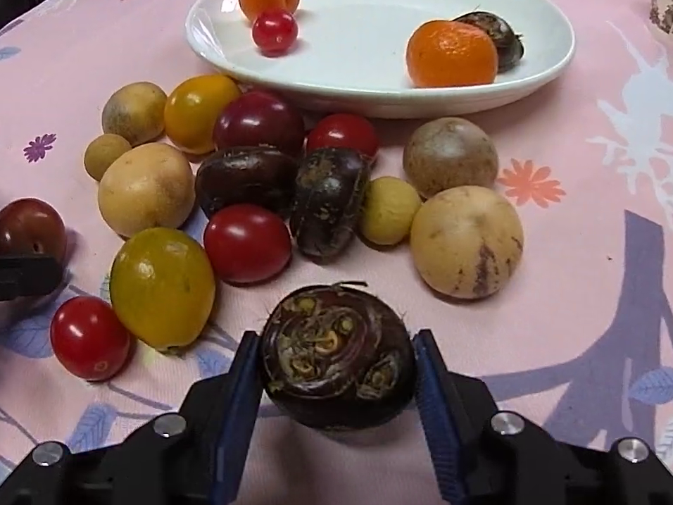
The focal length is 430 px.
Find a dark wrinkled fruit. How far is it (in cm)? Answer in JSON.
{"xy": [336, 350], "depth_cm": 10.5}
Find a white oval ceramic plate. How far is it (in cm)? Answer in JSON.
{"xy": [364, 3], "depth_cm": 30.5}
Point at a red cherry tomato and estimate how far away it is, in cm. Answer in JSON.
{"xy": [90, 340], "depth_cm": 12.6}
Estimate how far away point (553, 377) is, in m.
0.135
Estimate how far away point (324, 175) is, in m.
0.146
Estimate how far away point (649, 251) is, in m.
0.163
